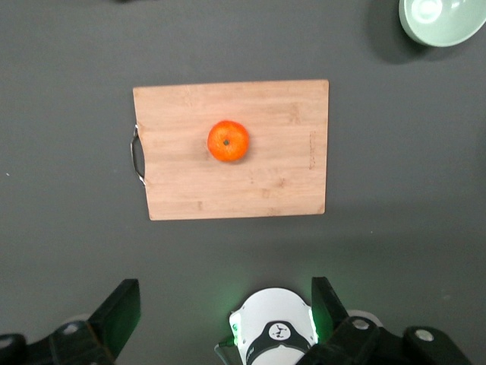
How far forward along the gripper's axis does the orange sit relative to the gripper's fingertips? Reply in plain English.
Answer:
Looks like 31.0 centimeters.
Before approaching the wooden cutting board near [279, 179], how far must I move horizontally and vertically to be lined up? Reply in plain English.
Answer:
It needs 7.1 centimeters to the right and 4.1 centimeters up.
In camera terms, does the TCP go up or down to point at the orange? Reply in plain English.
Answer:
Looks like up.
